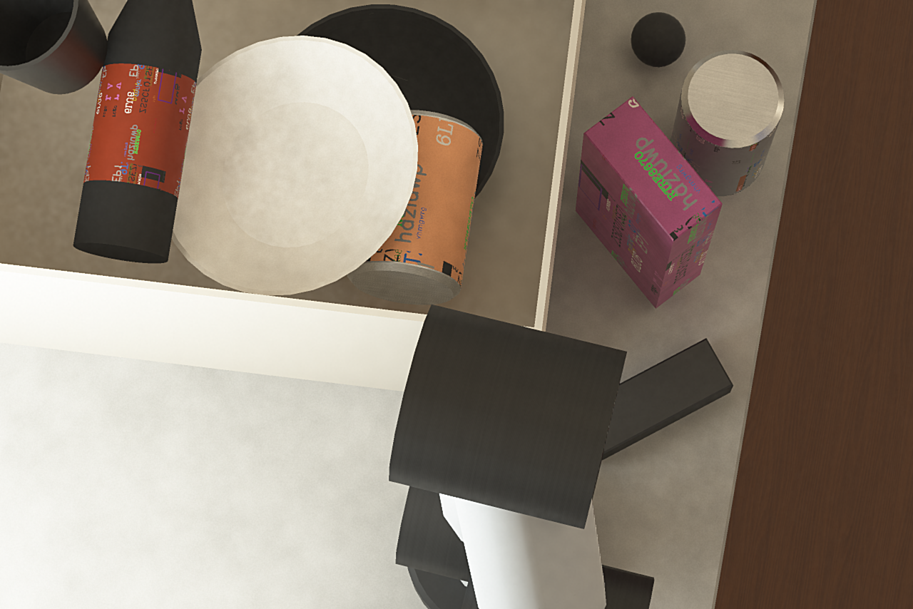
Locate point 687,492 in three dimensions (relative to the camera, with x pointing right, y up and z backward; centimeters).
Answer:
(15.4, -12.5, -166.4)

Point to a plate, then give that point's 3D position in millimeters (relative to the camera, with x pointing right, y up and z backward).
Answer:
(293,165), at (-105, 89, -1612)

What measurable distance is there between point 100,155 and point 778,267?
44.29 inches

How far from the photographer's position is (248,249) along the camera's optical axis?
159.9 centimetres

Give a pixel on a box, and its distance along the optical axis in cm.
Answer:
[645,202], 152.4 cm

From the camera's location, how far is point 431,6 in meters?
1.743

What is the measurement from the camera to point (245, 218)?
63.37 inches

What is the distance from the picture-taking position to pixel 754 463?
98.11 inches

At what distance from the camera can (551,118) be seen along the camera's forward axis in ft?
5.651

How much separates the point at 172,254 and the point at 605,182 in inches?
12.59

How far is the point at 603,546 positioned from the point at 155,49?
1.441 feet

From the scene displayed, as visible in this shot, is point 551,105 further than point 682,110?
Yes

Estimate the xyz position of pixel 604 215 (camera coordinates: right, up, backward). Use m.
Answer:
(0.097, 0.058, -1.639)

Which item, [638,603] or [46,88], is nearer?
[638,603]

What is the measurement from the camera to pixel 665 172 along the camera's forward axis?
1.528 m

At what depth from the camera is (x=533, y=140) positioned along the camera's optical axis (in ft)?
5.640

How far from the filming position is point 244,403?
1.683 meters

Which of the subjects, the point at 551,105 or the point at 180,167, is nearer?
the point at 180,167

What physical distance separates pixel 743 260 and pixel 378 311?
33.5 centimetres
